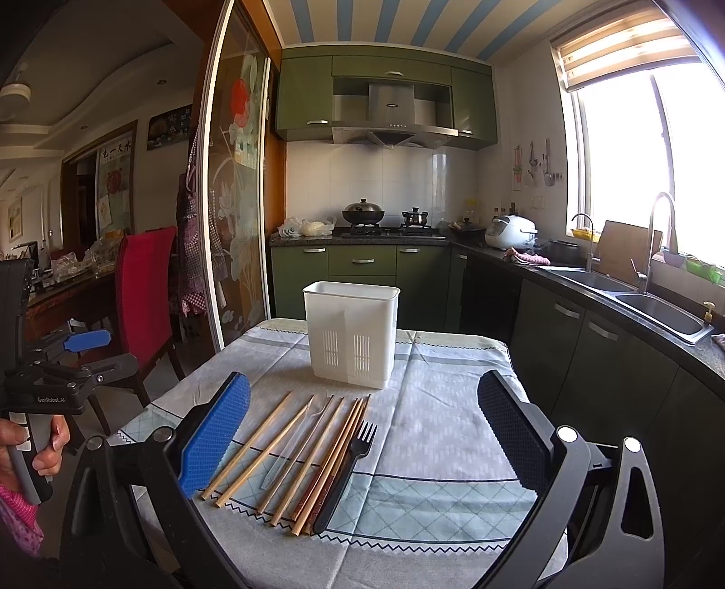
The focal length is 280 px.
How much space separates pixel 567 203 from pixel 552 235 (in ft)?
0.821

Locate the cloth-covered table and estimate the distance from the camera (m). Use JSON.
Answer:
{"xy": [434, 430], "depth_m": 0.343}

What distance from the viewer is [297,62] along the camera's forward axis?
5.009 ft

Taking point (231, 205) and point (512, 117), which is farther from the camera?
point (512, 117)

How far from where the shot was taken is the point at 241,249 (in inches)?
54.07

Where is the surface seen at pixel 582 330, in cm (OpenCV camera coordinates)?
(71.0, 10.2, 68.0)

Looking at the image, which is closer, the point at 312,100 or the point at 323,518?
the point at 323,518

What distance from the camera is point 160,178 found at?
207.9 cm

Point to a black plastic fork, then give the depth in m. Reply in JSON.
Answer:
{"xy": [346, 469], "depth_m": 0.277}

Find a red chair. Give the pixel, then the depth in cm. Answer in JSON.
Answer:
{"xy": [145, 298], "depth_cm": 93.9}

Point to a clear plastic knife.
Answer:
(290, 448)

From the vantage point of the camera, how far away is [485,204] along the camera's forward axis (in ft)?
7.001

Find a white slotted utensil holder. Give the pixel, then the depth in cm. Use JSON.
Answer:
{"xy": [350, 333], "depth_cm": 41.8}

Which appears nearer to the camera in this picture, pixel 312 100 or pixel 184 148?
pixel 312 100

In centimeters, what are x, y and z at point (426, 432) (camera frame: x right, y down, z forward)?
(8.9, 17.9, 33.9)

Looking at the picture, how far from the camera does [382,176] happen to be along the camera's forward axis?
2226mm

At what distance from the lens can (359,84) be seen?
1.740 m

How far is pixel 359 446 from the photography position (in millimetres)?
311

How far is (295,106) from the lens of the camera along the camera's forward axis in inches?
65.38

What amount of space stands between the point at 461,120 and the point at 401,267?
1.284m

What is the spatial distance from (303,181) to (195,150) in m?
1.204

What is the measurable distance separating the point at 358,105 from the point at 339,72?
43.1 cm
